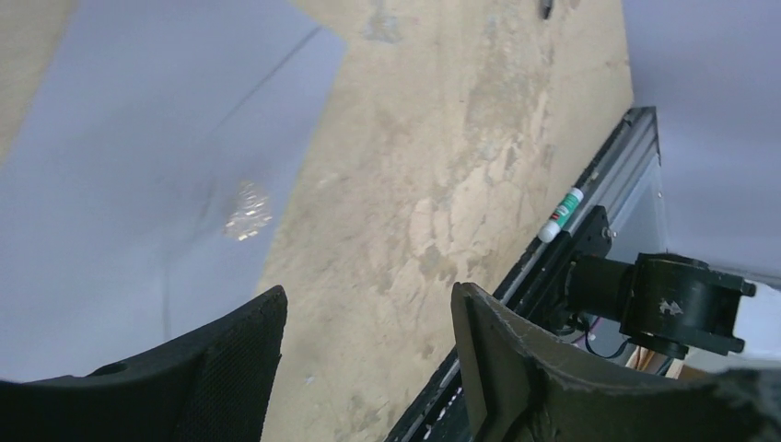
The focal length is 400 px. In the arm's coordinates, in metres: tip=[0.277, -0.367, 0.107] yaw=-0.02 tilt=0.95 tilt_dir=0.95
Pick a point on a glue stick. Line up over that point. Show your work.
Glue stick: at (567, 204)
Spot straight below the gripper: (273, 252)
Offset right in the picture ~ 0.350 m
Offset up in the picture ~ 0.017 m
Picture right, in the arm's axes = (cos(yaw), sin(yaw)) = (cos(-0.02), sin(-0.02)) = (1.000, -0.020)
Picture up, in the arm's axes = (-sin(yaw), cos(yaw)) = (0.020, 1.000)
Move = offset right * picture right + offset up * picture up = 0.350 * (1.000, -0.020) + 0.017 * (0.020, 1.000) = (0.350, 0.010) m
Target = tip + move = (0.277, -0.367) + (0.350, 0.010) = (0.627, -0.357) m
Distance to move = sqrt(0.350**2 + 0.010**2) = 0.350 m
Lined up before the move (within 0.02 m)? 0.350 >= 0.02, so no
